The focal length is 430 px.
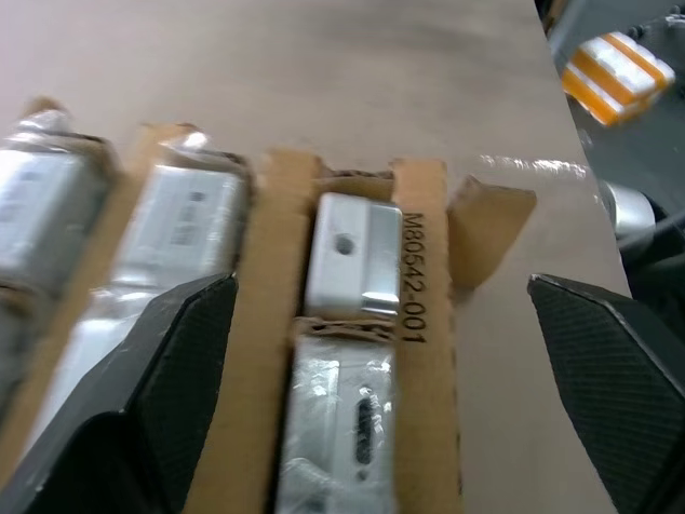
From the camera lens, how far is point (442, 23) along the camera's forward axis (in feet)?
0.82

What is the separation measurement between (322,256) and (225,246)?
0.03 metres

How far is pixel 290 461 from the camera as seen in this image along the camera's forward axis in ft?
0.29

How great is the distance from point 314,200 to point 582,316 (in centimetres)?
8.4

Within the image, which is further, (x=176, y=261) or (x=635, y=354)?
(x=176, y=261)

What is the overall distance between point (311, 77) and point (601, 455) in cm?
19.7

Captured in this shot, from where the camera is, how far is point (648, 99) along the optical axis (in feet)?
4.47

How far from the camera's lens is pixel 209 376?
0.283 feet

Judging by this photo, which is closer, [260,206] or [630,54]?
[260,206]

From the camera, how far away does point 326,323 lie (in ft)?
0.35

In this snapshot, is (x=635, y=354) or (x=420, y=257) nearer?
(x=635, y=354)

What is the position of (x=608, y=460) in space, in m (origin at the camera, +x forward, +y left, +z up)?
(0.071, -0.045, -0.035)

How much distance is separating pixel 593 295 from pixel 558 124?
17.0cm

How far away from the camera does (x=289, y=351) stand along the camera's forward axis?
0.11 metres

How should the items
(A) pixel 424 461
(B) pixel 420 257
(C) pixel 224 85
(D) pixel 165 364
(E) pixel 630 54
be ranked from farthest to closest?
(E) pixel 630 54
(C) pixel 224 85
(B) pixel 420 257
(A) pixel 424 461
(D) pixel 165 364

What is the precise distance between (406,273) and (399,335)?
19 millimetres

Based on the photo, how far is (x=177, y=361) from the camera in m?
0.07

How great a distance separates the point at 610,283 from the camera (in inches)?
6.68

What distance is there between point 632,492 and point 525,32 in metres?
0.26

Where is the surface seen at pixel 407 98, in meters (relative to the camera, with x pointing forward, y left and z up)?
(0.214, -0.033, 0.080)

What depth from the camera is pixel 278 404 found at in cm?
10.4

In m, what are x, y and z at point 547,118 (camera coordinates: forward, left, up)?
(0.219, -0.106, 0.072)

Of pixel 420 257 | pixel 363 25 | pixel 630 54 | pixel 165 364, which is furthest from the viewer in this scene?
pixel 630 54
